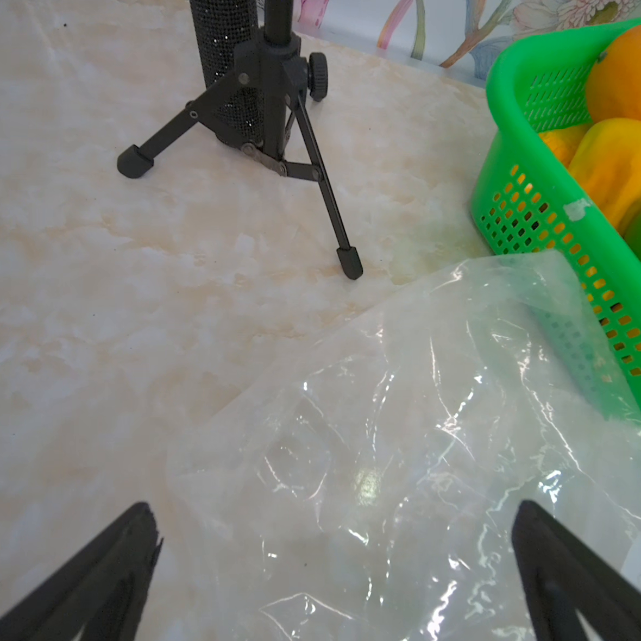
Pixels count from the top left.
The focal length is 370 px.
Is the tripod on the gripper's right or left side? left
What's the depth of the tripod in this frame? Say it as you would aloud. nineteen centimetres
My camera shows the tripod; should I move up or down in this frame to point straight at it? up
